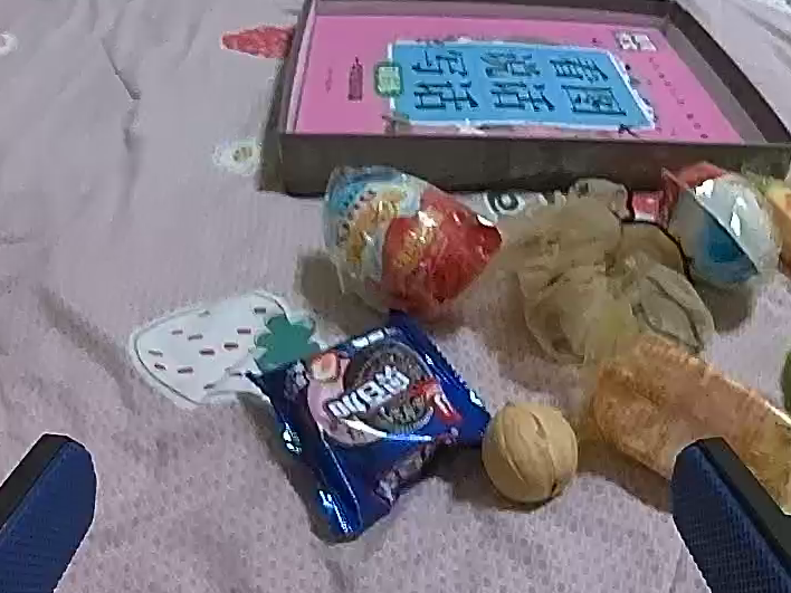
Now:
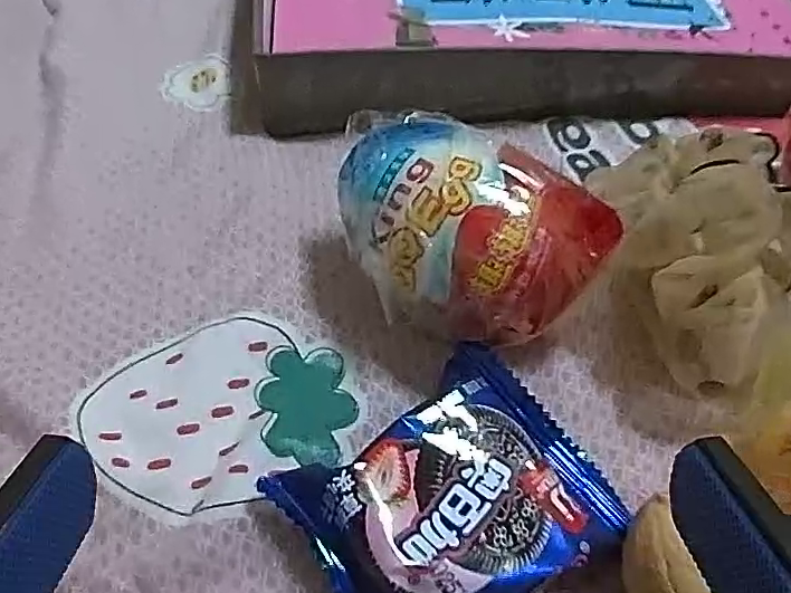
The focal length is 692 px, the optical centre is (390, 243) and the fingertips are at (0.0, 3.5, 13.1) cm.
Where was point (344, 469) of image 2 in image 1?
[299, 361]
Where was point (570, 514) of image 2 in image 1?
[447, 410]
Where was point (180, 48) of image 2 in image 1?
[228, 130]
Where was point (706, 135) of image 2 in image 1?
[580, 185]
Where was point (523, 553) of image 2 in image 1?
[409, 425]
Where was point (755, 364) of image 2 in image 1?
[592, 329]
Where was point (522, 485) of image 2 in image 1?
[415, 389]
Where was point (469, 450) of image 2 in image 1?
[382, 364]
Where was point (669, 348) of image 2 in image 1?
[538, 325]
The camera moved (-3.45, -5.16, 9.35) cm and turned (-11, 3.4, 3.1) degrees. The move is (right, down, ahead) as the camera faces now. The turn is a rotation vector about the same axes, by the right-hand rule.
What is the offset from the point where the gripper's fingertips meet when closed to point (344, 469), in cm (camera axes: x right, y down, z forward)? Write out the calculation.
In image 1: (299, 361)
Lens distortion: small
Without the rotation = (299, 361) rotated by (11, -3.4, -3.1) degrees = (261, 233)
Parallax in y = 233 − 469 = -236 px
Pixels from centre = 233 − 243 = -10 px
Depth = (focal length × move down − pixels from centre × move ahead) / parallax = (692 × (-5.16) − (-10) × 9.35) / (-236) = (-3570.72 − (-93.5)) / (-236) = -3477.22 / (-236) = 14.7 cm
Right of the camera ≈ -1.0 cm
Down from the camera ≈ 5.0 cm
From the fingertips = (right, down, depth) − fingertips = (-1.0, 5.0, 14.7) − (0.0, 3.5, 13.1) = (-1.0, 1.5, 1.6) cm
Between the fingers? no
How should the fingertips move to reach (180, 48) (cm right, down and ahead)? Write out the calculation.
In image 1: (228, 130)
Lens distortion: too large to triangulate
Depth ≈ 28.4 cm
Right of the camera ≈ -9.2 cm
Down from the camera ≈ -8.5 cm
From the fingertips = (right, down, depth) − fingertips = (-9.2, -8.5, 28.4) − (0.0, 3.5, 13.1) = (-9.2, -12.0, 15.3) cm
Between the fingers? no
